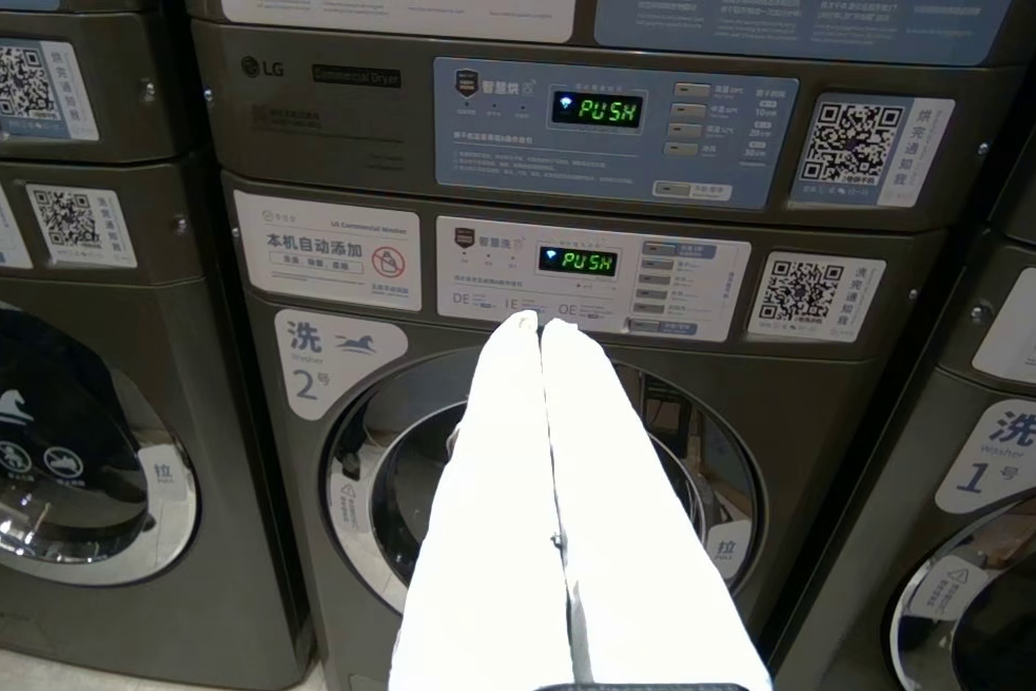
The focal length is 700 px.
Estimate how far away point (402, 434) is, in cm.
80.5
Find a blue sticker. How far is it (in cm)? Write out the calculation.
Location: (936, 33)
Opposite edges: (595, 33), (996, 33)
Size in the image = 996 - 595 = 401 px
True size ≈ 28.2 cm
Distance = focal length × true size / size in the image = 700 × 28.2 / 401 = 49.2 cm
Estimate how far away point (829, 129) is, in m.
0.541
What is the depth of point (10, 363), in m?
0.858
